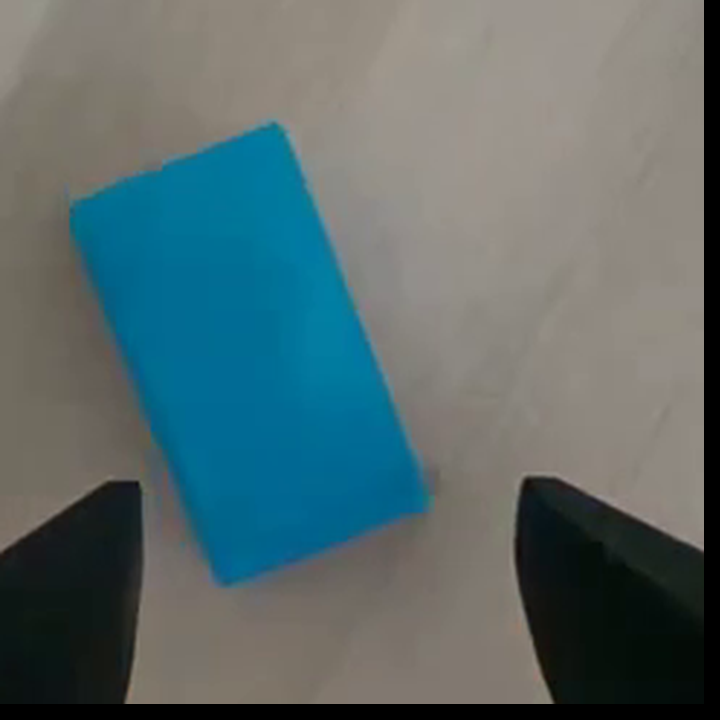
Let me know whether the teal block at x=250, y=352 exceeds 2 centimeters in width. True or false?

true

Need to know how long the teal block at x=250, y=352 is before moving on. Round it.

6 centimeters

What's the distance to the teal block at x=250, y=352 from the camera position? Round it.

14 centimeters

